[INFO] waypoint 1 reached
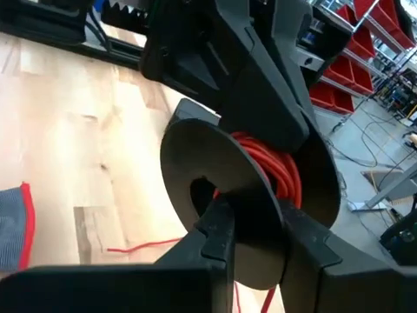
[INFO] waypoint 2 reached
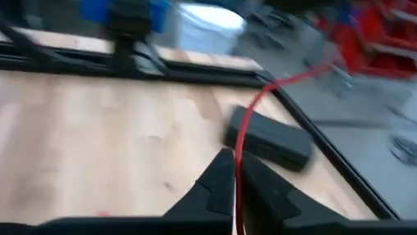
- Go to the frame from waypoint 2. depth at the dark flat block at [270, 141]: 0.43 metres
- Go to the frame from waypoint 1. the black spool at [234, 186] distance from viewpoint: 0.09 metres
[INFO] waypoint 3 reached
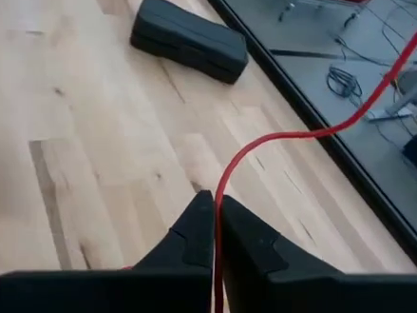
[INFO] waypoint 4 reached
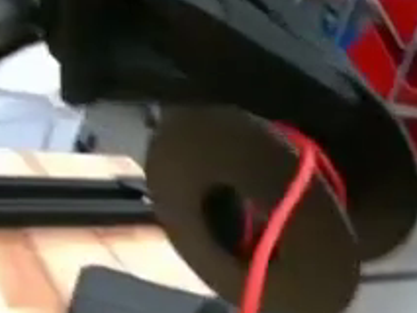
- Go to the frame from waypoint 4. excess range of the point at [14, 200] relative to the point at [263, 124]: 0.44 metres
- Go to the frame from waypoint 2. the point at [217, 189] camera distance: 0.07 metres
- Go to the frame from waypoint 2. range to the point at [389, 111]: 2.86 metres
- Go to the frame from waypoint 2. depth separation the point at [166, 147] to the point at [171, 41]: 1.33 metres
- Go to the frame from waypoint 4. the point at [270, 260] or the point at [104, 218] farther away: the point at [104, 218]
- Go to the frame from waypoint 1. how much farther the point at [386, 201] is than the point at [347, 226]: 0.73 metres
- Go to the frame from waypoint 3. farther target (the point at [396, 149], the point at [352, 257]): the point at [396, 149]
